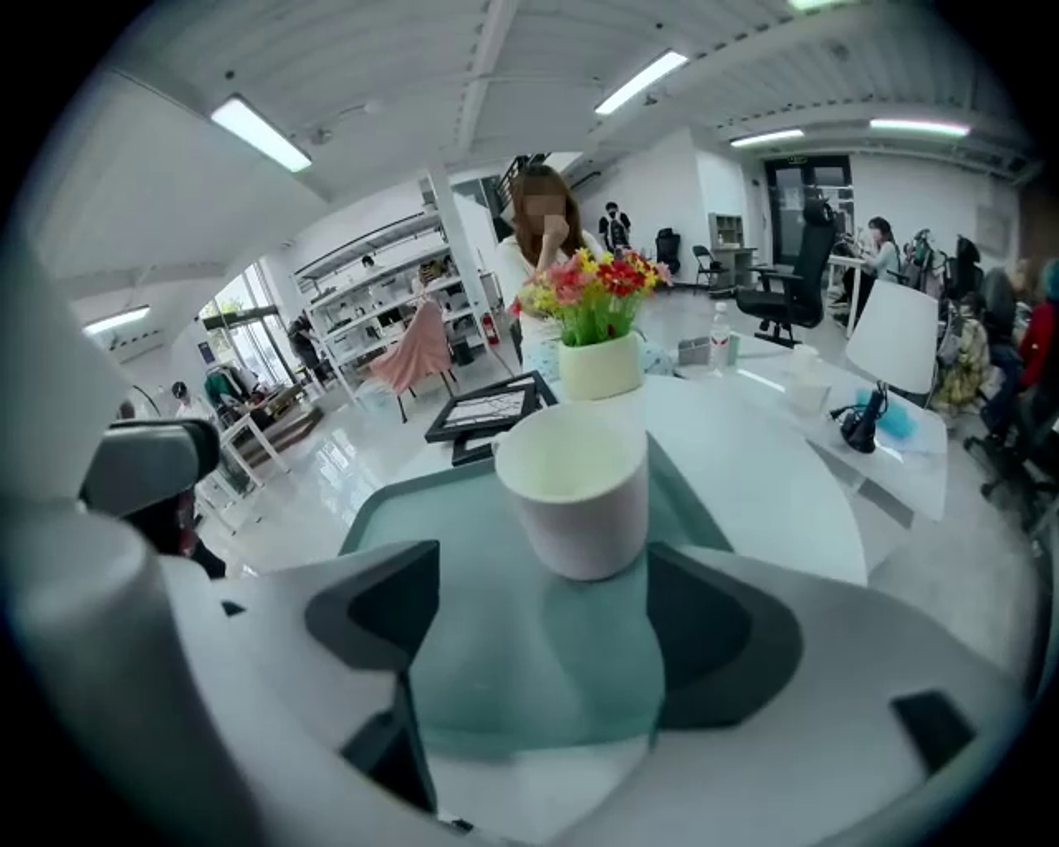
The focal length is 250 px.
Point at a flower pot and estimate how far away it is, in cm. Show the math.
Position in the image: (593, 371)
Edge pixels: (596, 345), (604, 397)
Size in the image = sqrt((604 - 596)**2 + (397 - 345)**2) = 53 px
True size ~ 7.2 cm
Distance = focal length * true size / size in the image = 250 * 7.2 / 53 = 34.0 cm
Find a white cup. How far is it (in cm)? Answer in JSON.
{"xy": [571, 533], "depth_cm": 11.7}
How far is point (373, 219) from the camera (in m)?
3.487
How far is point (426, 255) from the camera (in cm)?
247.0
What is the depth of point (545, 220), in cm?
70.6
